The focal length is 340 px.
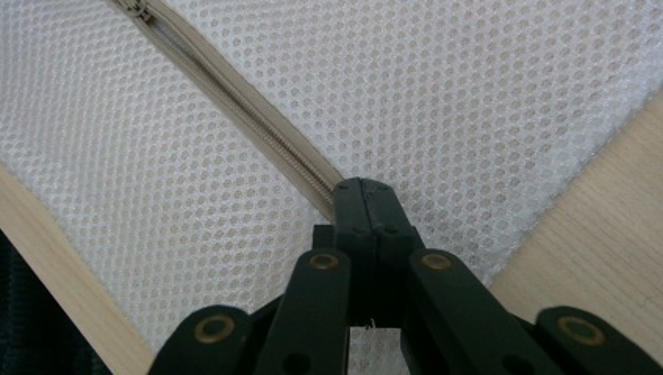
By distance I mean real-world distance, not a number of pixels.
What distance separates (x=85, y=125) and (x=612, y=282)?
189 millimetres

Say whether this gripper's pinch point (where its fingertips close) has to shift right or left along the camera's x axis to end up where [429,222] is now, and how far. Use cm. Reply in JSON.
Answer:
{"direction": "right", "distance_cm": 1.9}

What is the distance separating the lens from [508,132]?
10.6 centimetres

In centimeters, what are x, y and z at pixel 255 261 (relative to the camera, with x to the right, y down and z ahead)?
(-2.4, 2.4, 11.1)

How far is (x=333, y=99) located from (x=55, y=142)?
0.113 metres

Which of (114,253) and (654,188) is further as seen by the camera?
(114,253)

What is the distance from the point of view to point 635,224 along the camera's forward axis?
3.90 inches

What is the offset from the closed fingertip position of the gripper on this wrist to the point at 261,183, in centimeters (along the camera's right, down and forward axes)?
(-3.3, -0.8, 0.5)

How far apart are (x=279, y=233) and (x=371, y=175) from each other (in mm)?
33

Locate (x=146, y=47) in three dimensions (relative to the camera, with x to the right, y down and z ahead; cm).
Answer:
(-7.1, -5.4, 13.0)

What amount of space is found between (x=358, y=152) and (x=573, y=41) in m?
0.075

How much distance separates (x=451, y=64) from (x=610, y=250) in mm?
74

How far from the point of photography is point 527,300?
10.2 centimetres

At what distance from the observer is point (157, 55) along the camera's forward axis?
129mm

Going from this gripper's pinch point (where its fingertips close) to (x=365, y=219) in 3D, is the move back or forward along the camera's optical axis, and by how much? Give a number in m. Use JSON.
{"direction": "back", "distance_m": 0.037}

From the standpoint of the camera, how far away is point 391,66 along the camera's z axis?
11.4 cm

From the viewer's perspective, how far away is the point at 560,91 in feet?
0.344

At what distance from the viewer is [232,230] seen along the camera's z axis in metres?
0.119

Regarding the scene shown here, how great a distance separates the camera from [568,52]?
105 mm

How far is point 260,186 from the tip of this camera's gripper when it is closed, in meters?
0.034

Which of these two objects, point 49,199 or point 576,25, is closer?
point 576,25

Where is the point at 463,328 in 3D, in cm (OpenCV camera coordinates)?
(2.0, 2.1, 5.0)

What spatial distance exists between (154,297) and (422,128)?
0.366 feet

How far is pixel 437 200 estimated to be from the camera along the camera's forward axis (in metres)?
0.096
